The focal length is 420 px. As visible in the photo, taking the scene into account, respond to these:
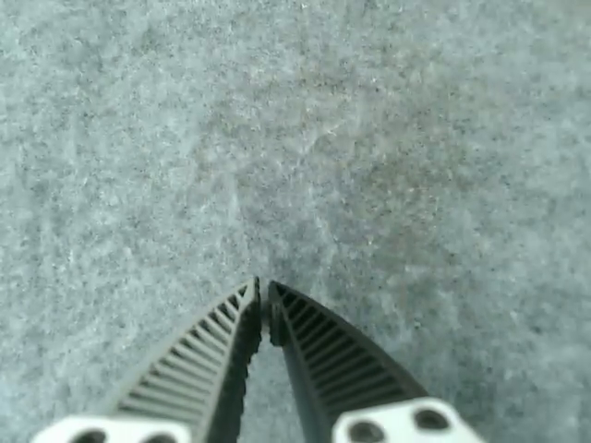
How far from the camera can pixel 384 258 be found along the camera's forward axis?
155 millimetres

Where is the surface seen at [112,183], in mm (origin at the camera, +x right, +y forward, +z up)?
(-74, 171, 16)

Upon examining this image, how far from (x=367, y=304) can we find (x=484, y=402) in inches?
1.96

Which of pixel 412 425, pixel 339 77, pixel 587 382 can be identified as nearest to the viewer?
pixel 412 425

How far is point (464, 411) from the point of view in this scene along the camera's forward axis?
0.460 feet

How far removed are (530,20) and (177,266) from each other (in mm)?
178

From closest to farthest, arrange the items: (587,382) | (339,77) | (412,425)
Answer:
(412,425), (587,382), (339,77)

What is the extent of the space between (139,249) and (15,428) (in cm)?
7.7

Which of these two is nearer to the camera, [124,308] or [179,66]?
[124,308]

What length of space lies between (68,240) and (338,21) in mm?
145

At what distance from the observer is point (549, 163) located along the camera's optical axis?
16.0 cm

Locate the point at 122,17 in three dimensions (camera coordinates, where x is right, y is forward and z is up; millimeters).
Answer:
(-79, 192, 94)

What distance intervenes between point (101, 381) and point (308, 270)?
0.085 metres

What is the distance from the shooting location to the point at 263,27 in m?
0.185

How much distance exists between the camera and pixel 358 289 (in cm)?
15.3

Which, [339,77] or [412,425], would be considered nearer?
[412,425]

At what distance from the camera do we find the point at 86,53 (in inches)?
7.38

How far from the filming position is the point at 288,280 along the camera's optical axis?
0.155 metres

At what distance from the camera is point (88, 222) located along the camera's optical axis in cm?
16.7

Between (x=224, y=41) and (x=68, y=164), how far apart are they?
3.35 inches

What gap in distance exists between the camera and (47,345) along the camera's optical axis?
15.6 cm

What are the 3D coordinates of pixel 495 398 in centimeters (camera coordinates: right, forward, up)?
(6.8, 14.1, -5.9)

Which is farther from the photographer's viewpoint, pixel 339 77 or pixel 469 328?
pixel 339 77
